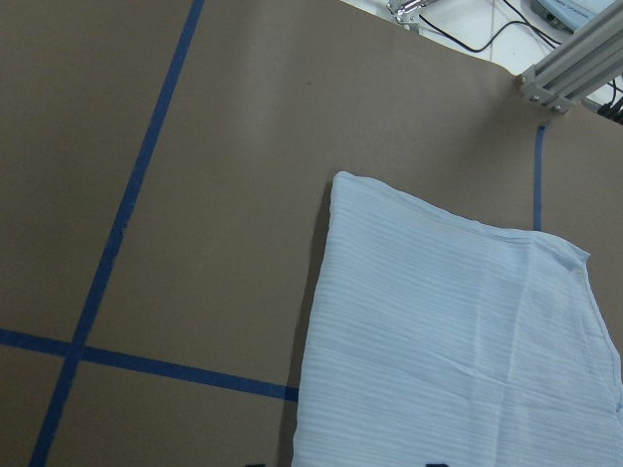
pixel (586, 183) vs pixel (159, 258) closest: pixel (159, 258)
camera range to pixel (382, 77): 48.6 cm
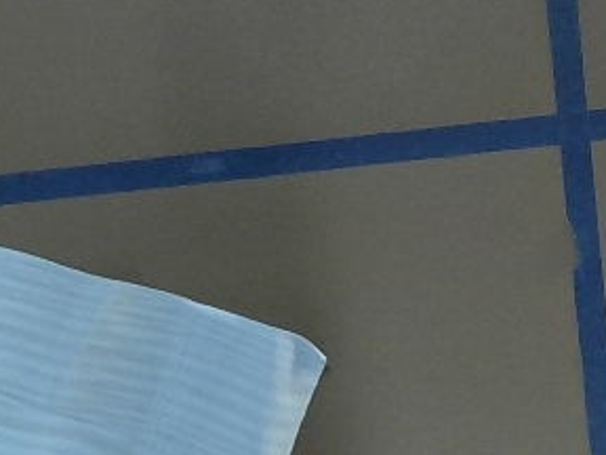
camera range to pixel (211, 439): 32.5 cm
